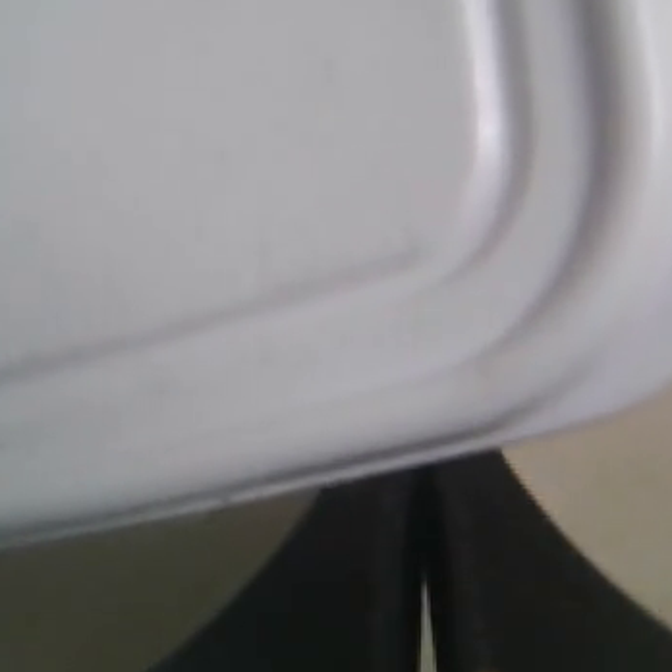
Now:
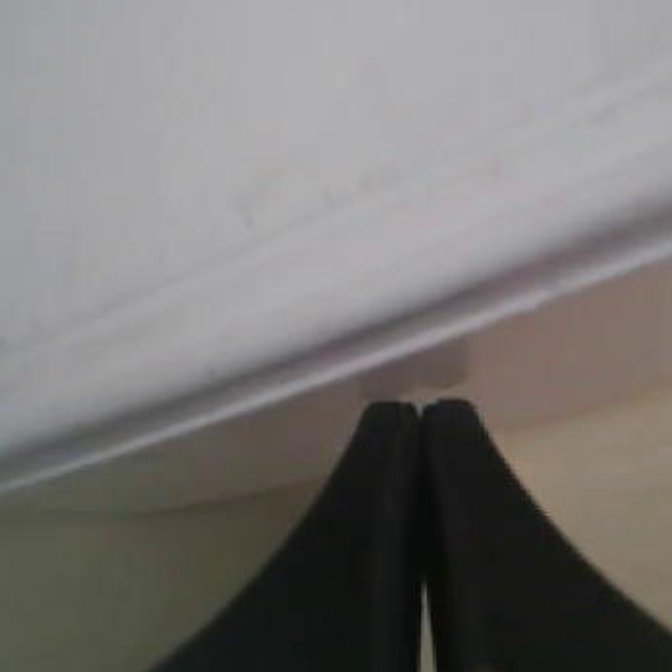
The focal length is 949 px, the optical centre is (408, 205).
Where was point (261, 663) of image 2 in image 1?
on the gripper
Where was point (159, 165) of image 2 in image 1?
out of view
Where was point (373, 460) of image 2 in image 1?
on the gripper
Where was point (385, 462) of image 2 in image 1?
on the gripper
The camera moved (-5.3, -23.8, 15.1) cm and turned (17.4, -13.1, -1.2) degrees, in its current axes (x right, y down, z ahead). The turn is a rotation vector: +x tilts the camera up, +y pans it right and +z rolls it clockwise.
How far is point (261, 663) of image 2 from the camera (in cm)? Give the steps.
Same point in image 1: it moves with the camera, so can't triangulate
Estimated depth ≈ 6.5 cm
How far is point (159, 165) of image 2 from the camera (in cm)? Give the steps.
Same point in image 1: out of view, so can't triangulate
Estimated depth ≈ 12.2 cm
